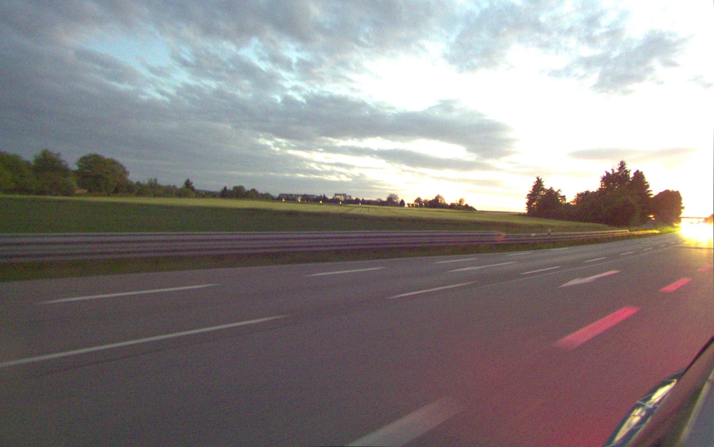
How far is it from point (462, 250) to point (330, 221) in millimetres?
16667

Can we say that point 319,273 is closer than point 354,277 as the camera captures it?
No

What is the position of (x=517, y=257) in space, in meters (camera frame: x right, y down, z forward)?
(7.32, 1.66, 16.40)

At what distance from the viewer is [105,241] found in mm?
11203

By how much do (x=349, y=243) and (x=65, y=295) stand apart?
1021cm

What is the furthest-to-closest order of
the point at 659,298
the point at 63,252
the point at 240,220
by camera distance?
1. the point at 240,220
2. the point at 63,252
3. the point at 659,298

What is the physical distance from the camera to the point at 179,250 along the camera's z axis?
12394 mm

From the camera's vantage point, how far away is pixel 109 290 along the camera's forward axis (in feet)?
26.6

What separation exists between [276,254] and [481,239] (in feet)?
38.0

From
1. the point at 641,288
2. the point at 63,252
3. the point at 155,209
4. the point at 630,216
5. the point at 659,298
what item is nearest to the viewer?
the point at 659,298

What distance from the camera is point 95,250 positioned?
36.2 ft

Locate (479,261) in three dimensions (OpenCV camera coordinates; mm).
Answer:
(5137, 1633, 14929)

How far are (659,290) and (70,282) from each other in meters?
14.2

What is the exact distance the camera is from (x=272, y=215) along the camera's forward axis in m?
40.4

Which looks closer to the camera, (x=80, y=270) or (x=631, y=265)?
(x=80, y=270)

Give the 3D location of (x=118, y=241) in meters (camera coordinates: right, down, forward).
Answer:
(-7.21, 0.66, 11.38)

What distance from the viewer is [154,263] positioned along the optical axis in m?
13.7

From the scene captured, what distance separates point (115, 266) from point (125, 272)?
7.41 ft

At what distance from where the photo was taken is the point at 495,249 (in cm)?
2183

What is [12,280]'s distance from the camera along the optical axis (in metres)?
9.95

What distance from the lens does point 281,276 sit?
10346 millimetres

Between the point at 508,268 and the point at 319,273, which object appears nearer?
the point at 319,273

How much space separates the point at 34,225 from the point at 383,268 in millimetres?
19524
